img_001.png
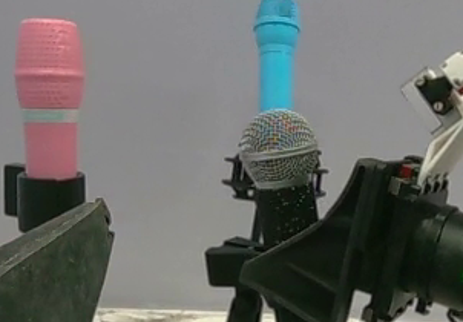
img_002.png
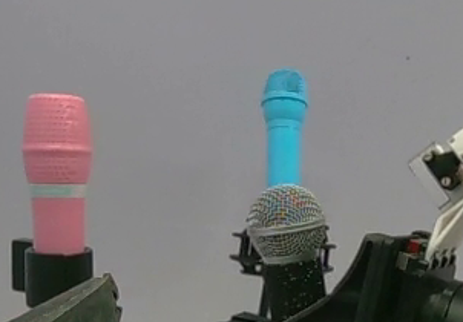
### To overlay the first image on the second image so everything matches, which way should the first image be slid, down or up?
down

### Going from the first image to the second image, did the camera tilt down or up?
up

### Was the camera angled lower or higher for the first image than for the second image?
lower

